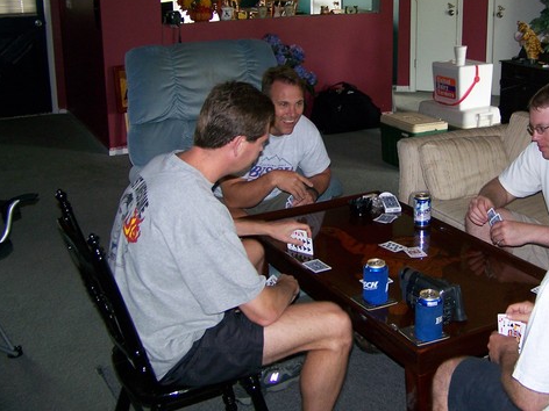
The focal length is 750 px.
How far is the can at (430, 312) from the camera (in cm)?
202.3
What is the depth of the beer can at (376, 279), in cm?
235.0
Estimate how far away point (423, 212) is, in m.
2.86
